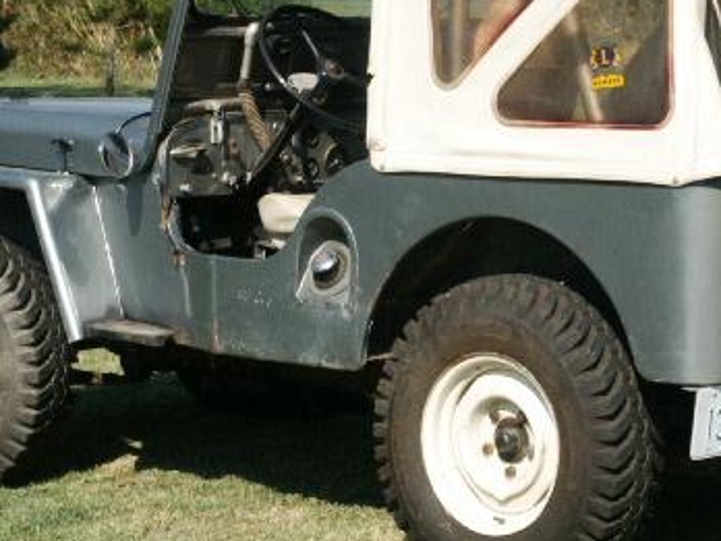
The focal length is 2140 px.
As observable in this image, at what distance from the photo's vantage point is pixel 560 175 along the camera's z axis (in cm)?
594

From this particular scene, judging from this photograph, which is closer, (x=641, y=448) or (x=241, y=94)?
(x=641, y=448)

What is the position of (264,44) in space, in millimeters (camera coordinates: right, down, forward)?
(-323, -758, 7193)

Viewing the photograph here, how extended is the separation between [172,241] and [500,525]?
1640mm

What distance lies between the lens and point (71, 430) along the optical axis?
28.4 ft

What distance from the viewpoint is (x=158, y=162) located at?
7212mm

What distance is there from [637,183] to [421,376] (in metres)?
0.92

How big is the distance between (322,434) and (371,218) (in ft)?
7.58

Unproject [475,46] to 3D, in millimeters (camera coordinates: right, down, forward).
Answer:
(336, -654, 6240)

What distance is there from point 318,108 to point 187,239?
0.66m

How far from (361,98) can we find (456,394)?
1279 mm

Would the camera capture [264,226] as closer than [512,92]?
No

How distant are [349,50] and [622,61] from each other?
5.12ft

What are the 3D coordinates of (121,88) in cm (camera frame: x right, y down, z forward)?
(-285, -217, 2561)

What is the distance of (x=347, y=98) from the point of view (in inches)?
280

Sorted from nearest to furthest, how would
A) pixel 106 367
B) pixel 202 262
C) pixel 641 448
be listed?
pixel 641 448, pixel 202 262, pixel 106 367

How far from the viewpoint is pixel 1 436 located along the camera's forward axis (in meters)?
7.41

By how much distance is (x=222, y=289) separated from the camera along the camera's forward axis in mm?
6978

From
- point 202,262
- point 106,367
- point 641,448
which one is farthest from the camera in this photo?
point 106,367

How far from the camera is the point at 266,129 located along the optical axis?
286 inches

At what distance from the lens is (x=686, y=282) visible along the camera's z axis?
5689 millimetres

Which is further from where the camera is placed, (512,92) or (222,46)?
(222,46)

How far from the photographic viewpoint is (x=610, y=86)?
5.91 meters
